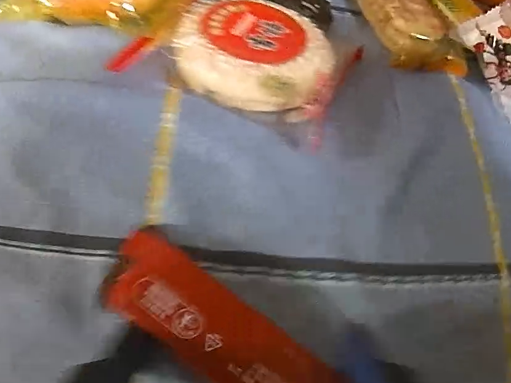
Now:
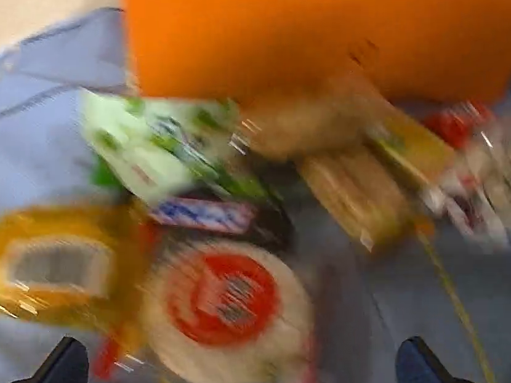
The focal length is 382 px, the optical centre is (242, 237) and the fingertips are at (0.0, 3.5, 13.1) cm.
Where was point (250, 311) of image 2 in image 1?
[275, 43]
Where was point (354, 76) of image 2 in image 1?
out of view
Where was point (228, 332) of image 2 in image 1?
[251, 51]
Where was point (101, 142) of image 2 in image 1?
out of view
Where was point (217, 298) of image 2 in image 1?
[248, 29]
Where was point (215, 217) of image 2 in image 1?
out of view
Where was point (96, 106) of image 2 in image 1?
out of view
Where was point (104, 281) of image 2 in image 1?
out of view
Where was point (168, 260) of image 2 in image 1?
out of view
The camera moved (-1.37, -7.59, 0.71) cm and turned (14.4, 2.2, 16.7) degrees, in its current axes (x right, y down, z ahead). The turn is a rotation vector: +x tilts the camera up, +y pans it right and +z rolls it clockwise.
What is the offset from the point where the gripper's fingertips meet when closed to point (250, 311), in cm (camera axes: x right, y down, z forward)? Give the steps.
Same point in image 1: (275, 43)
Lens distortion: too large to triangulate
Depth ~ 15.9 cm
Right of the camera = (x - centre x) * depth / focal length = (250 - 242) * 15.9 / 382 = 0.3 cm
Down from the camera = (y - centre y) * depth / focal length = (311 - 237) * 15.9 / 382 = 3.1 cm
From the fingertips = (right, down, depth) - fingertips = (0.3, 3.1, 15.9) - (0.0, 3.5, 13.1) = (0.3, -0.4, 2.8) cm
Between the fingers? no
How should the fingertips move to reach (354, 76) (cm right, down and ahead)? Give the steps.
Same point in image 1: out of view, so can't triangulate
Depth ~ 21.0 cm
Right of the camera ~ 6.8 cm
Down from the camera ~ -9.8 cm
From the fingertips = (right, down, depth) - fingertips = (6.8, -9.8, 21.0) - (0.0, 3.5, 13.1) = (6.8, -13.3, 7.9) cm
Between the fingers? no
